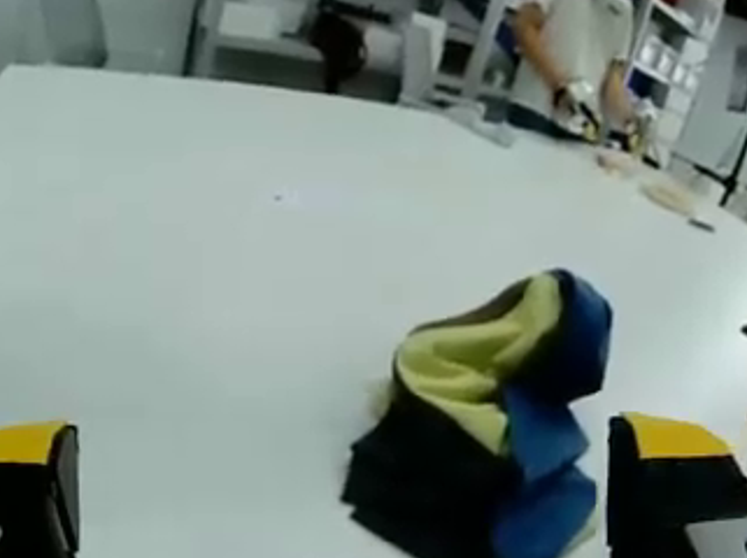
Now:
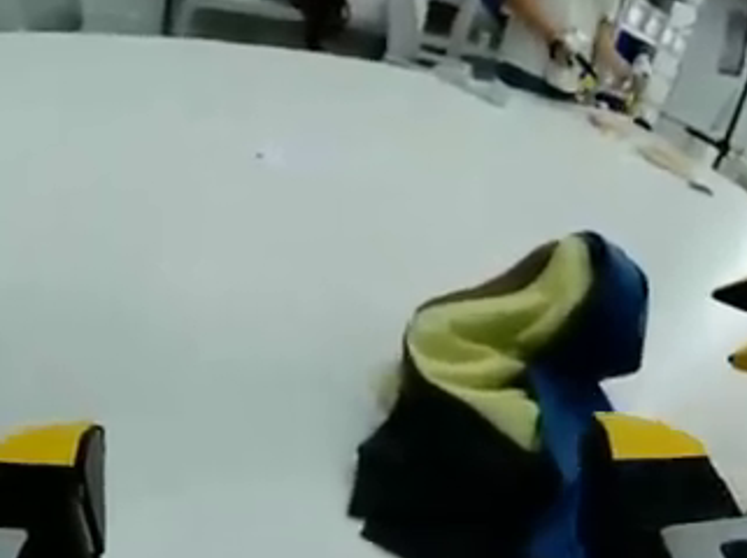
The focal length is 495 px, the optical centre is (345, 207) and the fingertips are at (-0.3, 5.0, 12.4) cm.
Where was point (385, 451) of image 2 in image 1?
[376, 451]
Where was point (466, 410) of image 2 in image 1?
[446, 419]
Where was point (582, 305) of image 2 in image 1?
[550, 333]
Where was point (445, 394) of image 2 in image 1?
[429, 405]
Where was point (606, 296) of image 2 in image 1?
[572, 325]
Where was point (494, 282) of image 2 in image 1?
[476, 311]
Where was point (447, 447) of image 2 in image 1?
[429, 449]
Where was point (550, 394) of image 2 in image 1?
[520, 408]
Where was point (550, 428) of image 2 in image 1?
[517, 437]
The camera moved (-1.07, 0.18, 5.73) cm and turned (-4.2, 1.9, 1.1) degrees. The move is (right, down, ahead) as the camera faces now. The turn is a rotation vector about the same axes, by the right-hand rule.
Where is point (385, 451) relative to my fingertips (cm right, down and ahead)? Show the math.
Same point in image 1: (376, 451)
Lens distortion: significant, but it mostly cancels in the depth
Without the rotation = (376, 451) rotated by (4.2, -1.9, -1.1) degrees = (363, 407)
Parallax in y = 407 − 451 = -44 px
Pixels from centre = 407 − 207 = 200 px
Depth = (focal length × move down − pixels from centre × move ahead) ÷ parallax = (495 × 0.18 − 200 × 5.73) ÷ (-44) = (89.1 − 1146) ÷ (-44) = -1056.9 ÷ (-44) = 24.0 cm
Right of the camera ≈ 2.1 cm
Down from the camera ≈ 13.0 cm
From the fingertips = (right, down, depth) − fingertips = (2.1, 13.0, 24.0) − (-0.3, 5.0, 12.4) = (2.4, 8.0, 11.6) cm
Would closing now pinch that exact spot? no
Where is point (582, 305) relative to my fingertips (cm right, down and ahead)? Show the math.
Same point in image 1: (550, 333)
Lens distortion: too large to triangulate
Depth by eye ≈ 29.3 cm
Right of the camera ≈ 15.5 cm
Down from the camera ≈ 6.5 cm
From the fingertips = (right, down, depth) − fingertips = (15.5, 6.5, 29.3) − (-0.3, 5.0, 12.4) = (15.8, 1.5, 16.9) cm
Would closing now pinch that exact spot? no
